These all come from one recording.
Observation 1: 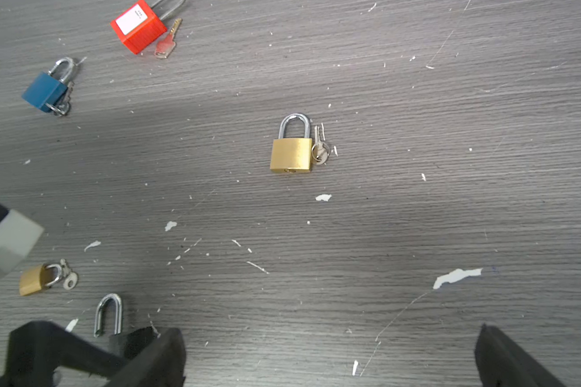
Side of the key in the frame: left.
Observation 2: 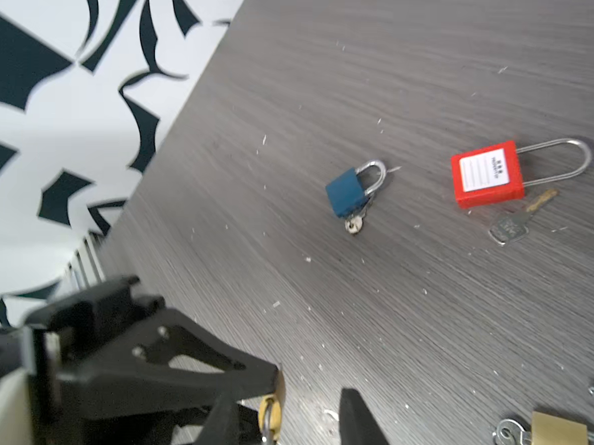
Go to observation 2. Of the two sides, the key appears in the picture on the right.
